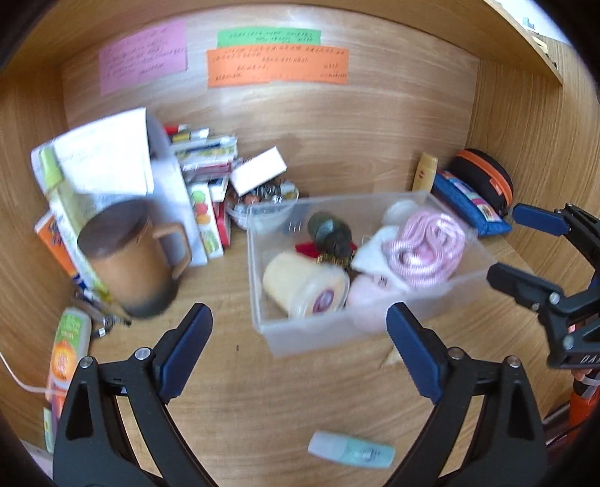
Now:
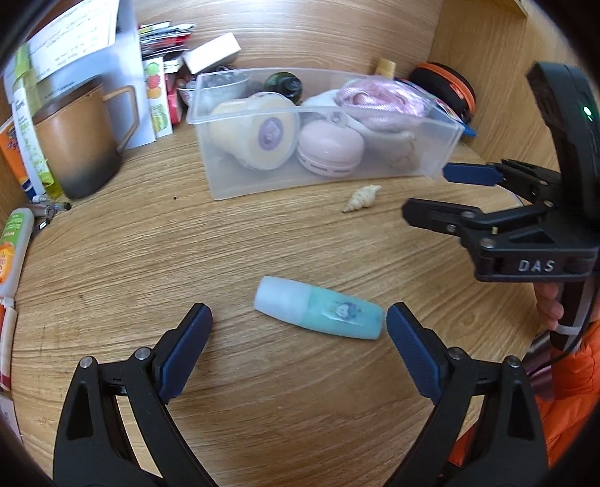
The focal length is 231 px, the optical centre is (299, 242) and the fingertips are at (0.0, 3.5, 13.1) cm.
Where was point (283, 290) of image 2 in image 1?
[329, 442]
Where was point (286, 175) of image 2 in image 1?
[335, 334]
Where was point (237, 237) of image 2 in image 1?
[294, 394]
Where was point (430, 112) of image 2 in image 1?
[469, 249]
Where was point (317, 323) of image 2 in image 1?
[349, 461]
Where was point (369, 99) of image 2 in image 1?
[415, 260]
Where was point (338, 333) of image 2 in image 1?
[362, 465]
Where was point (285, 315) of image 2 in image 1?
[328, 455]
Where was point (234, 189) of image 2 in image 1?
[290, 349]
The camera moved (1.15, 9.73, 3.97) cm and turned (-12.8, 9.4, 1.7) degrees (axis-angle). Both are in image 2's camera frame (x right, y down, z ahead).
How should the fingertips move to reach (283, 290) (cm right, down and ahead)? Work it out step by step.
Same point in image 1: (329, 442)
Lens distortion: too large to triangulate
Estimated depth: about 12.1 cm
Right of the camera = (x - centre x) * depth / focal length = (283 - 299) * 12.1 / 231 = -0.8 cm
Down from the camera = (y - centre y) * depth / focal length = (290 - 242) * 12.1 / 231 = 2.5 cm
Offset = (right, down, depth) - fingertips = (-0.8, 2.5, 12.1) - (0.0, 3.5, 13.1) = (-0.8, -1.0, -1.0) cm
If I closed now, would that point be between the fingertips? maybe
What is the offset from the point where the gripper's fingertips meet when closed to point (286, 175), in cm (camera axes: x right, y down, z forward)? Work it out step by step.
Same point in image 1: (335, 334)
Lens distortion: too large to triangulate
Estimated depth: about 17.8 cm
Right of the camera: about -1.1 cm
Down from the camera: about -5.3 cm
Offset = (right, down, depth) - fingertips = (-1.1, -5.3, 17.8) - (0.0, 3.5, 13.1) = (-1.1, -8.8, 4.7) cm
If I closed now, would that point be between the fingertips? no
